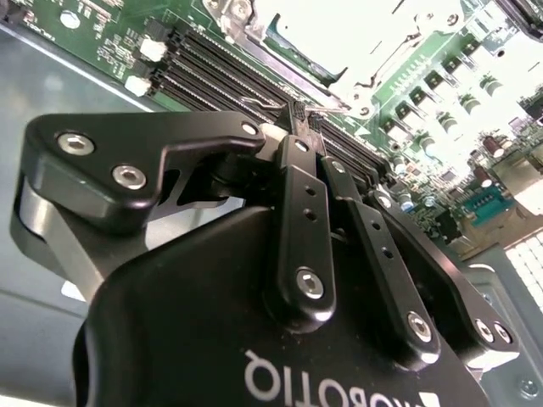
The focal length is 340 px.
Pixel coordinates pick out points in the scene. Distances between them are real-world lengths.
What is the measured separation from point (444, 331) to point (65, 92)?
0.179 meters

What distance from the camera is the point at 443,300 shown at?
101 millimetres

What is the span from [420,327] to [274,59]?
0.450 ft

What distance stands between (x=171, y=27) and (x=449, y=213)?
0.663 feet

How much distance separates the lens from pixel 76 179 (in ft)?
0.223

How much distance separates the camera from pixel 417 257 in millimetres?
111

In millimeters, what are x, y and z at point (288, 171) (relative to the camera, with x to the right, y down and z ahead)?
(6, -9, 104)

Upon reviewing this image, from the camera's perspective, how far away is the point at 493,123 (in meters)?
0.186

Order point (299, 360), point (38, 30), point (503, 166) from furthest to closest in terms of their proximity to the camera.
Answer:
point (503, 166) → point (38, 30) → point (299, 360)

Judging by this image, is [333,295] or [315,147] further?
[315,147]

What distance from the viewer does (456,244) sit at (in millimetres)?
216

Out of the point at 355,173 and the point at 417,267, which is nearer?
the point at 417,267

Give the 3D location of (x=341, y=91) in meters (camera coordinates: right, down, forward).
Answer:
(0.036, -0.056, 0.170)

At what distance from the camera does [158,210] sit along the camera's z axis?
9.7cm

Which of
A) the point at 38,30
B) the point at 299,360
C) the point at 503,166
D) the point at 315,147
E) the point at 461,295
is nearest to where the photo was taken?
the point at 299,360

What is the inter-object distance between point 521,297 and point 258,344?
7.36 inches

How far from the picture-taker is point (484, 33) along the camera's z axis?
155 millimetres

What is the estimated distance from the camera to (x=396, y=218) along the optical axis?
4.87 inches

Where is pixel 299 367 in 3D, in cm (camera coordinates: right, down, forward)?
(0.6, 3.1, 6.2)

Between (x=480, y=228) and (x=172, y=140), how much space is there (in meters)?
0.212

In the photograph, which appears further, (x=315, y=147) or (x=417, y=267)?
(x=315, y=147)

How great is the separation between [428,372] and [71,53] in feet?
0.659

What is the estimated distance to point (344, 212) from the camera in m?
0.111
